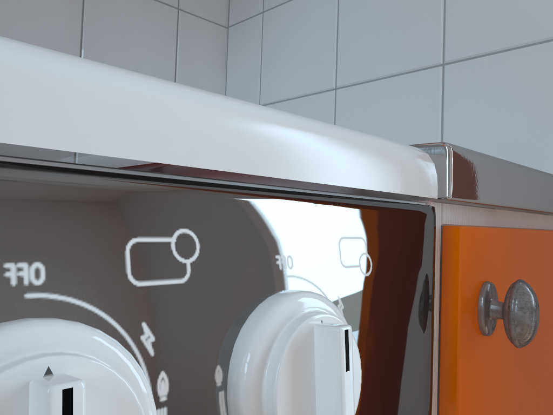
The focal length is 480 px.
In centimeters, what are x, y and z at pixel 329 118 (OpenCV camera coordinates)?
(11, -14, 80)

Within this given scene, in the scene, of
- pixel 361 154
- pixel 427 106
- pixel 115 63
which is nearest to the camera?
pixel 361 154

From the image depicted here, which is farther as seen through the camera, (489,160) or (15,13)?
(15,13)

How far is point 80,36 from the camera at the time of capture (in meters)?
0.81

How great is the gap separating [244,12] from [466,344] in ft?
2.82

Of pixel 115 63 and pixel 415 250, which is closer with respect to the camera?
pixel 415 250

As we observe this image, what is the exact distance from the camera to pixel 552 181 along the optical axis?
40 cm

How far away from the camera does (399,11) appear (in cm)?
71

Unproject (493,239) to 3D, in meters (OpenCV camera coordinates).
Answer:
(0.15, 0.02, 0.31)

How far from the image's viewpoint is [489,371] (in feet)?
1.00

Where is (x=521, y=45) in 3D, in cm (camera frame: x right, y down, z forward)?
(32, -19, 59)

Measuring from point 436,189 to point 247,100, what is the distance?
0.73 meters

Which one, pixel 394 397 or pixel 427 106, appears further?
pixel 427 106

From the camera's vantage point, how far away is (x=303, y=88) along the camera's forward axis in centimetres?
85

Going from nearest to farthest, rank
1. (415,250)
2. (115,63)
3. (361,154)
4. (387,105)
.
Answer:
(361,154)
(415,250)
(387,105)
(115,63)

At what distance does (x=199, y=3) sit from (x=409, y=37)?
47 cm

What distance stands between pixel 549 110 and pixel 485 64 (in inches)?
4.0

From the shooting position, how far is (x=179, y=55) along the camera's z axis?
94 cm

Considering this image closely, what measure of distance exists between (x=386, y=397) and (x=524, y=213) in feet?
0.80

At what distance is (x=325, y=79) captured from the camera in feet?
2.67

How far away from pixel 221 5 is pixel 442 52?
53 cm

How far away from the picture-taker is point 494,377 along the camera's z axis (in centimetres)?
31

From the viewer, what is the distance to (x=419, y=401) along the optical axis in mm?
238
